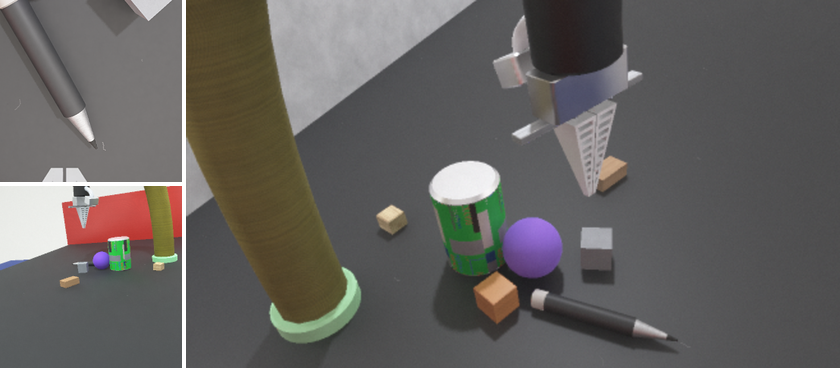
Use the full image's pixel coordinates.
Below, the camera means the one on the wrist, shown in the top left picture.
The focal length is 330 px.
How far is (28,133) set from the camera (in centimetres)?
25.7

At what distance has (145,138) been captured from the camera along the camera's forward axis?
271 mm

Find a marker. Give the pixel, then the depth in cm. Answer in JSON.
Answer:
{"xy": [42, 54], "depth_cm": 21.6}

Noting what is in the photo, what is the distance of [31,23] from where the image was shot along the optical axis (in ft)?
0.685

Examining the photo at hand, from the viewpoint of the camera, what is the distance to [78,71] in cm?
24.3
